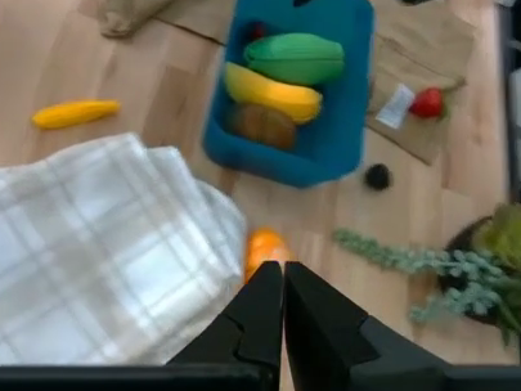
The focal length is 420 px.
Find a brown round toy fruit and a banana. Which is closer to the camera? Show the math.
Brown round toy fruit: pixel (264, 125), depth ≈ 33.2 cm
Banana: pixel (295, 99), depth ≈ 36.5 cm
Depths: 33.2 < 36.5
Closer to the camera: brown round toy fruit
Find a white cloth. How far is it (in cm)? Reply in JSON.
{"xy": [63, 263], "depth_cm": 27.6}
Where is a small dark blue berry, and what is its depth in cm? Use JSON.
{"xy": [378, 175], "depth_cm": 39.9}
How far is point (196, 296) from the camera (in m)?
0.277
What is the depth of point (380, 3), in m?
0.488
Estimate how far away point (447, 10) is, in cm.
53.0
